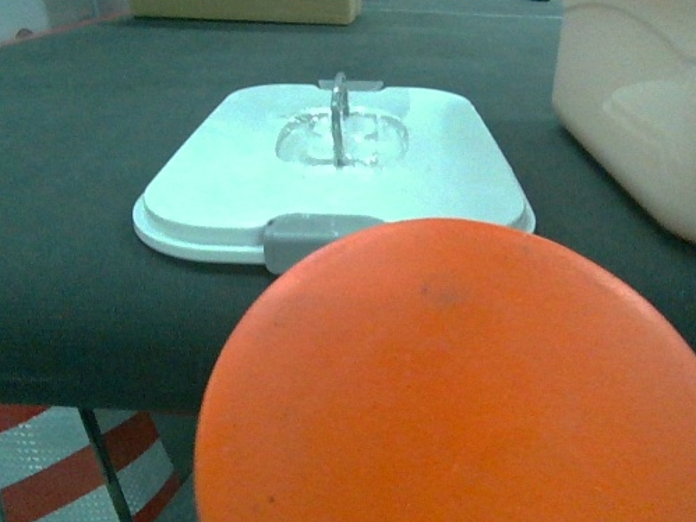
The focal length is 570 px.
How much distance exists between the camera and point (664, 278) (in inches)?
11.54

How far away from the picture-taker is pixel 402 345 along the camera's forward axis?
0.218 feet

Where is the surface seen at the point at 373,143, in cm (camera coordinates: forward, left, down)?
(43.5, -1.9, -9.0)

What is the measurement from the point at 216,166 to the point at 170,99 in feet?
0.868

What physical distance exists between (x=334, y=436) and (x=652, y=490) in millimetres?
34

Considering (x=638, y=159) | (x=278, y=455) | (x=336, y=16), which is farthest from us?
(x=336, y=16)

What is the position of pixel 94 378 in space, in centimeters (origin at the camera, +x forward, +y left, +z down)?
(29.0, 13.1, 6.1)

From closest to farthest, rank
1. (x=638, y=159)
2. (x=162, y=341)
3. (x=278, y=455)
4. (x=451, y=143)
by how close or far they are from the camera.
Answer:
(x=278, y=455) < (x=162, y=341) < (x=638, y=159) < (x=451, y=143)

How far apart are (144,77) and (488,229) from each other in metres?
0.708

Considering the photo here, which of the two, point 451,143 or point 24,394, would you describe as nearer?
point 24,394

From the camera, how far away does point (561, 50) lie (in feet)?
1.555

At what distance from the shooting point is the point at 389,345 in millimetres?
66

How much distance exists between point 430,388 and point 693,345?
24.8 cm

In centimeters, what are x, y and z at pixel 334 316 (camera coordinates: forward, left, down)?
(6.9, 0.2, 0.7)

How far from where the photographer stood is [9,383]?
0.296m

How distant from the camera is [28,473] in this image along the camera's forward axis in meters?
0.686

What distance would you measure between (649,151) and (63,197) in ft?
1.187

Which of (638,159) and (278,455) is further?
(638,159)

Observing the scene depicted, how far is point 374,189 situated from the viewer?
1.174 ft

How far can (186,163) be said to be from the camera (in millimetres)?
389

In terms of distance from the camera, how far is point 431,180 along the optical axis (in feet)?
1.211

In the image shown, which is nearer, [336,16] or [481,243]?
[481,243]
